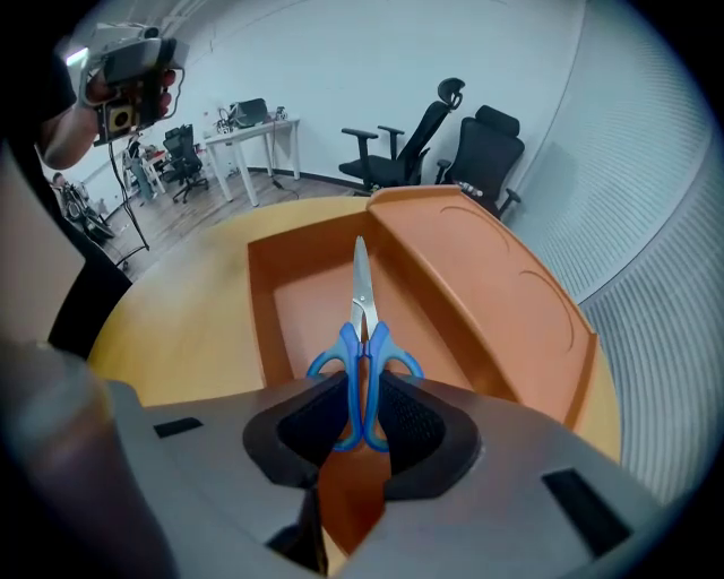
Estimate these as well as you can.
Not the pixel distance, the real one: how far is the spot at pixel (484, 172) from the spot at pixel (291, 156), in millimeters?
about 2040 mm
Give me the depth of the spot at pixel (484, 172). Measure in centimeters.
about 104.0 cm
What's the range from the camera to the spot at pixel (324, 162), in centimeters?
about 163.2 cm
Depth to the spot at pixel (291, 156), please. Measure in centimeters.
about 166.0 cm
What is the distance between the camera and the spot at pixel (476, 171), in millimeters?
about 1065 mm
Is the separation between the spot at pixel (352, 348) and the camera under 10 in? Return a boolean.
true
